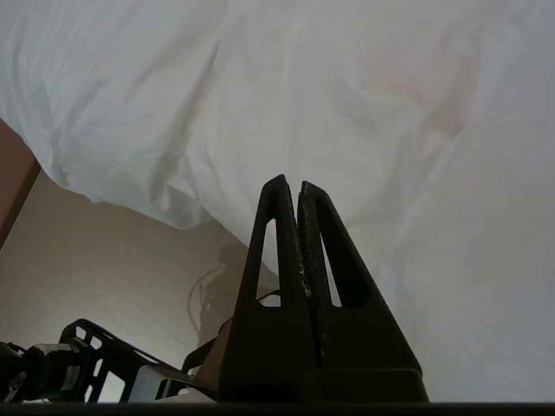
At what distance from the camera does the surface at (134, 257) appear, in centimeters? 143.8 cm
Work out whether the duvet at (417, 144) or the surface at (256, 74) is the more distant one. The surface at (256, 74)
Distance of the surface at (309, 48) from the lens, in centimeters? 40.3 cm
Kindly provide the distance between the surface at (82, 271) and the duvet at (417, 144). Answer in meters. 1.619 m
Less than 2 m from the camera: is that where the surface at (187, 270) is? Yes
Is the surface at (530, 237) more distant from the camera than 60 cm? No
